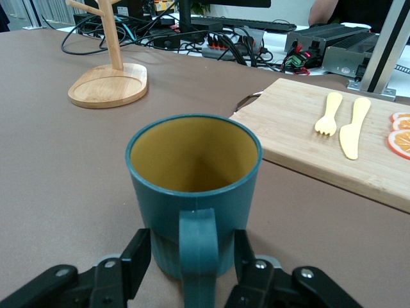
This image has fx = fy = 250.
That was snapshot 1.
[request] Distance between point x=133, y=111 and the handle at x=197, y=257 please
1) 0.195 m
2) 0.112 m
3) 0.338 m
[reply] 3)
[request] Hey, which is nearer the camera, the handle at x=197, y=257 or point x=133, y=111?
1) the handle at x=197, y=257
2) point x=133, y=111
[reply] 1)
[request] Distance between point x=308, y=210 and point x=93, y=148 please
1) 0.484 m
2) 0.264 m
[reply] 2)
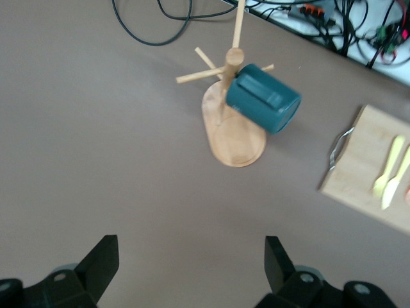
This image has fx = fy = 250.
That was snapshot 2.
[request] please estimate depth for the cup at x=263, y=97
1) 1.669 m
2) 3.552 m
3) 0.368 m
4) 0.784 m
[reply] 3)
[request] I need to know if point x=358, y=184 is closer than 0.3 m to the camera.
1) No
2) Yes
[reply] 1)
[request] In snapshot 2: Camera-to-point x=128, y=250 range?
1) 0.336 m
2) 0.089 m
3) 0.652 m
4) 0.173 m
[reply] 3)
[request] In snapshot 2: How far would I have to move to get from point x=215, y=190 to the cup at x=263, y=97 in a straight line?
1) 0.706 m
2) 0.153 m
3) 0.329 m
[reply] 3)
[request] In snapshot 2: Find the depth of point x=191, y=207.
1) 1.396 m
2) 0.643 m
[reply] 2)
